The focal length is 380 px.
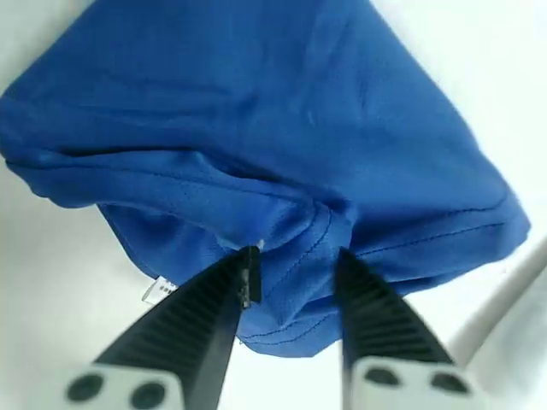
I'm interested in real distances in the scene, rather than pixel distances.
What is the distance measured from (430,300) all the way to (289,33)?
0.139 m

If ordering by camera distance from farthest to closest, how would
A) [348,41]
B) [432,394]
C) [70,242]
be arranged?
1. [70,242]
2. [348,41]
3. [432,394]

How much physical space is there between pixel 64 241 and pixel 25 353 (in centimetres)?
6.9

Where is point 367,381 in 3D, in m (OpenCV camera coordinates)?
(0.016, 0.033, 0.073)

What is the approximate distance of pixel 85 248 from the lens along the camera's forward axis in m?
0.177

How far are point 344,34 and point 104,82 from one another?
8.9 centimetres

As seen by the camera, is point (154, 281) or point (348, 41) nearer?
point (348, 41)

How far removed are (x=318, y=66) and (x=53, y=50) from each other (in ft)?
0.326

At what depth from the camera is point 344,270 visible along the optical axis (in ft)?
0.392

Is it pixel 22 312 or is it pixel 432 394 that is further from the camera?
pixel 22 312

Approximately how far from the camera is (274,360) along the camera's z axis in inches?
7.83

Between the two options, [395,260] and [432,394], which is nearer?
[432,394]

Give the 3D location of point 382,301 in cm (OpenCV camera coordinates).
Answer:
(2.7, 2.6, 10.2)

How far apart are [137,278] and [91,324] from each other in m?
0.035

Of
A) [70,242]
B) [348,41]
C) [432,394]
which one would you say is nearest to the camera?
[432,394]

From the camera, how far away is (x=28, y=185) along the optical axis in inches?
5.98

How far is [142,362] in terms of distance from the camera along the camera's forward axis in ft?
0.264

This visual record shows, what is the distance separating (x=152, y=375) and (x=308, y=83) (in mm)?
109

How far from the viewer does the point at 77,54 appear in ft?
0.466

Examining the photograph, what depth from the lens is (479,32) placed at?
0.152m

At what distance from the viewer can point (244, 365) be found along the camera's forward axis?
0.655ft

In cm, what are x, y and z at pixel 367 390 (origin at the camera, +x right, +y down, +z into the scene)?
(1.6, 3.4, 7.1)

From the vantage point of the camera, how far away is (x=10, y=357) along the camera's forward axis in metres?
0.194
